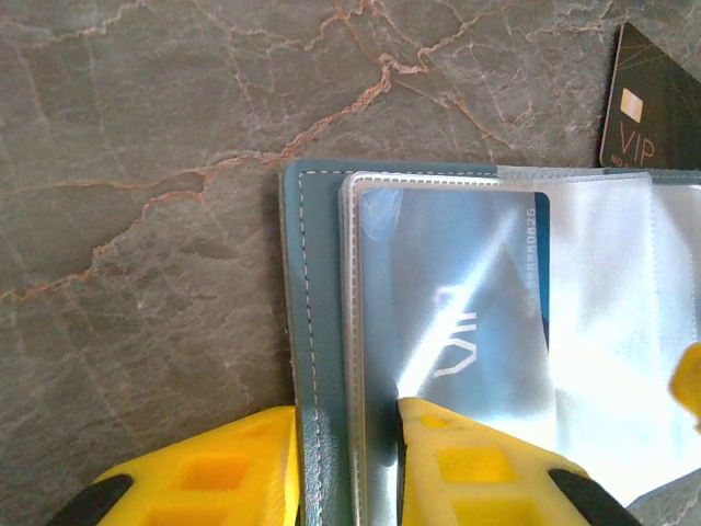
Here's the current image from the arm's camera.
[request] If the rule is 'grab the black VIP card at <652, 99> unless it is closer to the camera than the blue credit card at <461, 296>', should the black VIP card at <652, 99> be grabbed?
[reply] Yes
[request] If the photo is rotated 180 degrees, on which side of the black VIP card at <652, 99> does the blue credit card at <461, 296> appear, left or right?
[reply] Right
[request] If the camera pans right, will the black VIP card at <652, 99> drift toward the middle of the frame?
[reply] Yes
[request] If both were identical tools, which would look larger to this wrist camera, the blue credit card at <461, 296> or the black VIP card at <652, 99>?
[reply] The blue credit card
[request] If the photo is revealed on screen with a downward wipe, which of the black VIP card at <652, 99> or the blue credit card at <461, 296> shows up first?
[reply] The black VIP card
